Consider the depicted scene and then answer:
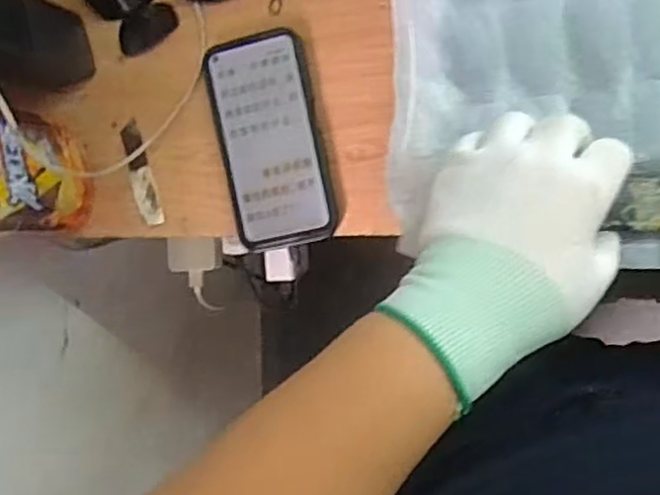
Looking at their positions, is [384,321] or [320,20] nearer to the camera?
[384,321]

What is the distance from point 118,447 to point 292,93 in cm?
50.1

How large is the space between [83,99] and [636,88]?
43.3 centimetres

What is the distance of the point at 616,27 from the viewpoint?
374 millimetres

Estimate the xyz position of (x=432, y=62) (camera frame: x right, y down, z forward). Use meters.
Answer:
(0.061, -0.110, 0.402)

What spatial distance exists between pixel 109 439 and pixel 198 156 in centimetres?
40.2

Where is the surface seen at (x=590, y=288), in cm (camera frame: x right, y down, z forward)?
(12.4, 2.0, 31.7)

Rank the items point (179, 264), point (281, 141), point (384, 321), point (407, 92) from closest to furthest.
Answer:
1. point (384, 321)
2. point (407, 92)
3. point (281, 141)
4. point (179, 264)

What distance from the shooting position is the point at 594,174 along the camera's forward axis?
0.31 metres

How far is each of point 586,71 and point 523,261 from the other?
149mm

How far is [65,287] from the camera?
74.1 centimetres

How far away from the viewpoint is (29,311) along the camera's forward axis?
68.7cm

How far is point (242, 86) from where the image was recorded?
544 millimetres

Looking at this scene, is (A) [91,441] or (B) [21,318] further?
(A) [91,441]

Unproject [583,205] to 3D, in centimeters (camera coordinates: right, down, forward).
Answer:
(11.6, -1.9, 30.4)

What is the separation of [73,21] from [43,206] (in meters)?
0.16

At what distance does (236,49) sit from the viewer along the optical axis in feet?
1.78

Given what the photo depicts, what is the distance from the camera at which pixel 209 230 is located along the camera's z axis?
58.7 cm

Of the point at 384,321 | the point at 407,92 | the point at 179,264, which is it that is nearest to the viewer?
the point at 384,321

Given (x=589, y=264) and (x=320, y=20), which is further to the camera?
(x=320, y=20)

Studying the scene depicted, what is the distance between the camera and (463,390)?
29.5cm

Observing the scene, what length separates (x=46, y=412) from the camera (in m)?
0.71

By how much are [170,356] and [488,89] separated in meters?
0.64
